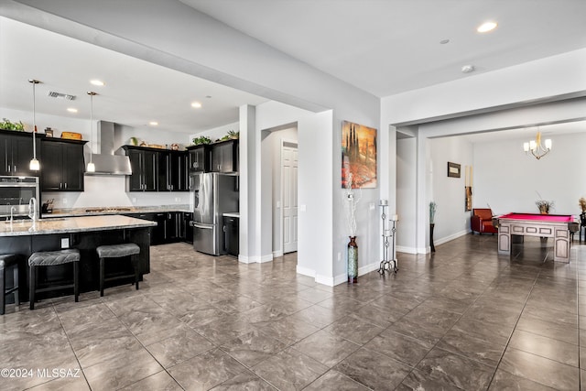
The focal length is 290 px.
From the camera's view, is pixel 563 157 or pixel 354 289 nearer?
pixel 354 289

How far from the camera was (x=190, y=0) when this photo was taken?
2.49 m

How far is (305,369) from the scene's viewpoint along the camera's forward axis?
2.24 metres

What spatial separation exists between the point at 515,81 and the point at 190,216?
708 cm

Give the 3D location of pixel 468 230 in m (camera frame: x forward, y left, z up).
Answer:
(9.42, -5.62, -1.11)

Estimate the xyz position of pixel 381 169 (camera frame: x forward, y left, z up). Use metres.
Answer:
(5.16, -1.55, 0.45)

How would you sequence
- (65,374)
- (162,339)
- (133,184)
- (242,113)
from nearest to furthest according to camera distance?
(65,374), (162,339), (242,113), (133,184)

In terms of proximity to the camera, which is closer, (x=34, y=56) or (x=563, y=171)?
(x=34, y=56)

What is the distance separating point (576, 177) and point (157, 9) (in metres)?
10.8

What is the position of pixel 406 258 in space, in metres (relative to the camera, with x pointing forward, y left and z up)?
(5.93, -2.30, -1.27)

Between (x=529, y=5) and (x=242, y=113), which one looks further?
(x=242, y=113)

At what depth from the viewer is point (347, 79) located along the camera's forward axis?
4.34 metres

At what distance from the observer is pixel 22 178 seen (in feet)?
18.7

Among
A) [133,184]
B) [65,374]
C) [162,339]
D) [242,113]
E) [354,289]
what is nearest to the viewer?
[65,374]

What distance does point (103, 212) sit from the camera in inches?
258

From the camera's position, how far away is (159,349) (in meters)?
2.53

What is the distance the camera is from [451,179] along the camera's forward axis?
8344 mm

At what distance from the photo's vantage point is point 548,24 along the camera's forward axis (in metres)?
2.88

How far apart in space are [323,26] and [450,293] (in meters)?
3.61

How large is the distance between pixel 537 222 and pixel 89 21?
25.1ft

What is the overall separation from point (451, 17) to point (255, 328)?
354 cm

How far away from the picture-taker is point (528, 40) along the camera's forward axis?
10.5ft

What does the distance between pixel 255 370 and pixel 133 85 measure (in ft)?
14.5
